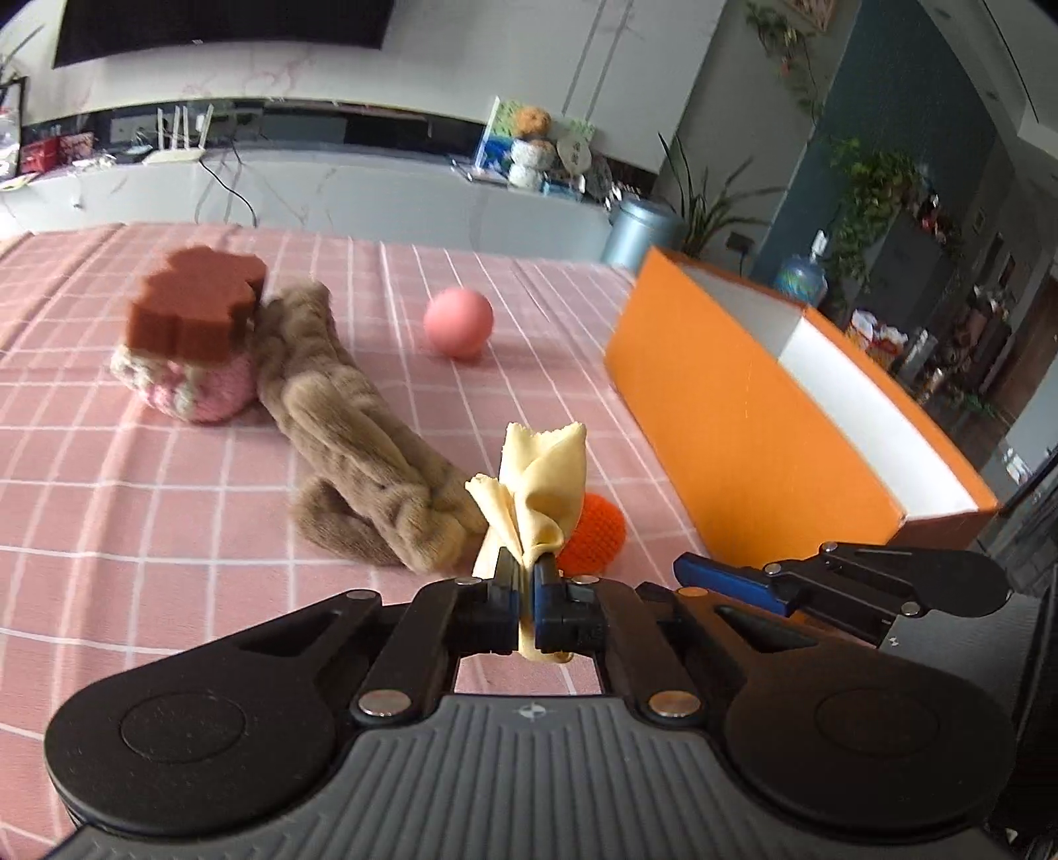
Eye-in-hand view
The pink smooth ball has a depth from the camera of 34.5 centimetres.
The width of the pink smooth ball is 5.2 centimetres.
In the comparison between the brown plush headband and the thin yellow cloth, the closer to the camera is the thin yellow cloth.
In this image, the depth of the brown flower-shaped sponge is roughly 21.3 centimetres.
